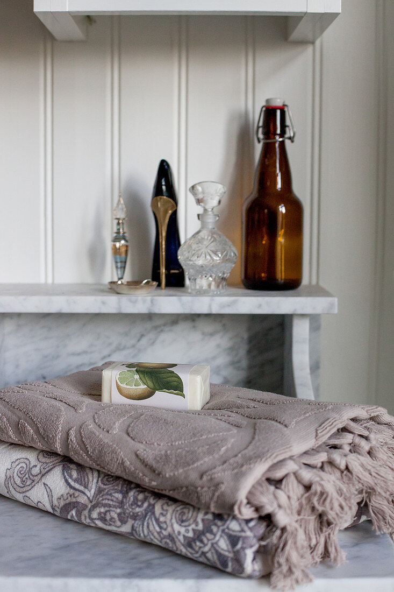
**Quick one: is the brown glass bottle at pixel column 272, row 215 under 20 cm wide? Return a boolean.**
true

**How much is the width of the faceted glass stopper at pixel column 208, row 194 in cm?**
4.3

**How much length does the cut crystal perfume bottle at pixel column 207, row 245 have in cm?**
14.0

